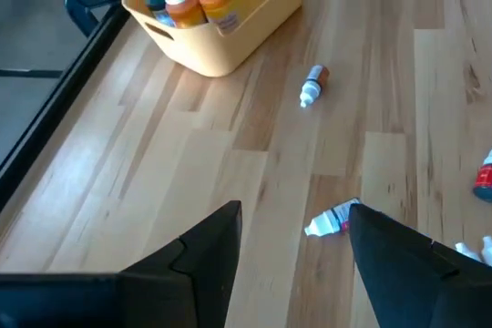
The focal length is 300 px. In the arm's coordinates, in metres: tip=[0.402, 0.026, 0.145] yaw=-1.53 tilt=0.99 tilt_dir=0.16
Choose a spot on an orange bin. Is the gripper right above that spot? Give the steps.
Orange bin: at (210, 53)
Spot straight below the gripper: (321, 297)
Offset right in the picture: about -0.090 m
Offset up in the picture: about 0.232 m
Picture right, in the arm's axes = (cos(yaw), sin(yaw)) = (cos(-1.53), sin(-1.53)) = (0.041, -0.999)
Picture up, in the arm's axes = (-sin(yaw), cos(yaw)) = (0.999, 0.041)
Move = offset right * picture right + offset up * picture up = -0.090 * (0.041, -0.999) + 0.232 * (0.999, 0.041) = (0.228, 0.099) m
Target = tip + move = (0.402, 0.026) + (0.228, 0.099) = (0.630, 0.125) m
Distance to move = sqrt(0.228^2 + 0.099^2) = 0.249 m
Lined up (within 0.02 m)? 0.249 >= 0.02, so no
